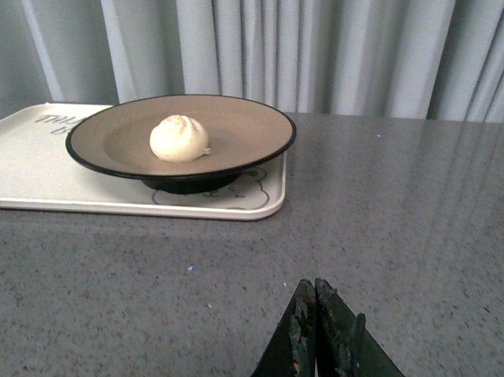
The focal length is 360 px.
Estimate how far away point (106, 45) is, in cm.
55.2
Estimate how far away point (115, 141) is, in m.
0.368
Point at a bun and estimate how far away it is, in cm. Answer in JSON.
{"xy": [179, 138], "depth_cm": 34.5}
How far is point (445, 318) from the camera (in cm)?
23.0
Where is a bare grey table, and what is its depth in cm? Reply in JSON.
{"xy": [437, 258], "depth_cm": 28.4}
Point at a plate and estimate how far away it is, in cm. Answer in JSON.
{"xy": [250, 124], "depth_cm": 42.1}
